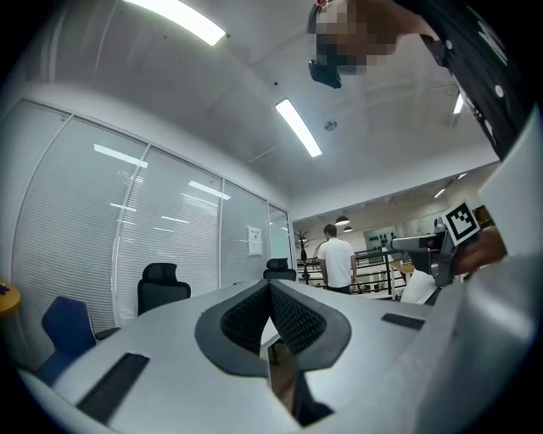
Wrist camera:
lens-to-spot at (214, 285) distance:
1.31 m
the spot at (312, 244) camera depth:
5.10 m
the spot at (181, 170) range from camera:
1.30 m
